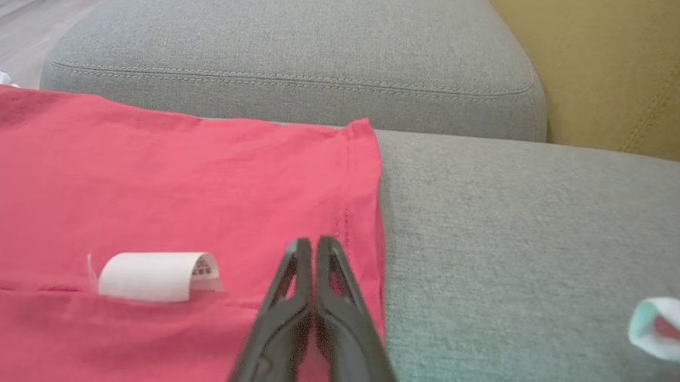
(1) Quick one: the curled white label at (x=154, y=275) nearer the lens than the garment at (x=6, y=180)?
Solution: yes
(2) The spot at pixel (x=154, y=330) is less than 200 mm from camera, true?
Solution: yes
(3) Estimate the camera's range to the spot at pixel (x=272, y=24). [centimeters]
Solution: Around 39.9 cm.
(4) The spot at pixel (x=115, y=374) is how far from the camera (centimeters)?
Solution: The spot at pixel (x=115, y=374) sits about 9.4 cm away.
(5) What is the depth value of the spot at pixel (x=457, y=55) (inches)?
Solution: 15.4 in, roughly.
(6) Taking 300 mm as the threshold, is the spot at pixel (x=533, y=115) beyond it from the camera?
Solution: yes
